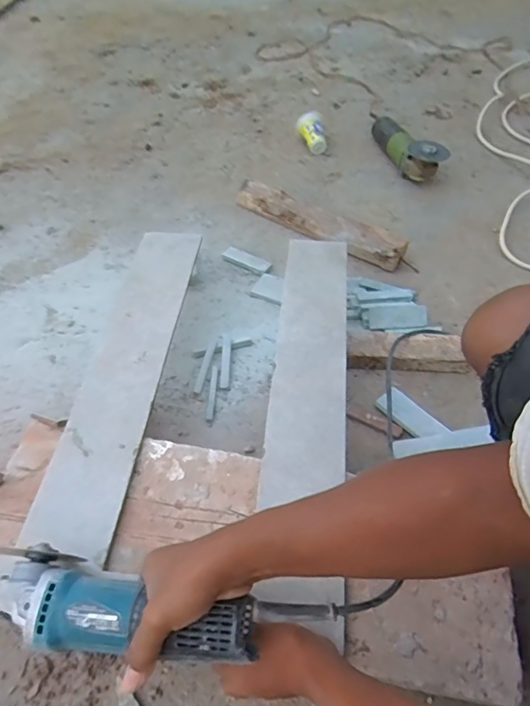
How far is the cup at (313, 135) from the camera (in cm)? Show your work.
Edges: (307, 112), (317, 155)
Actual span ≈ 11.0 cm
Span in the image = sqrt((317 - 307)^2 + (155 - 112)^2) = 44 px
Focal length ≈ 460 px
Depth = focal length * actual span / span in the image = 460 * 11.0 / 44 = 115.0 cm
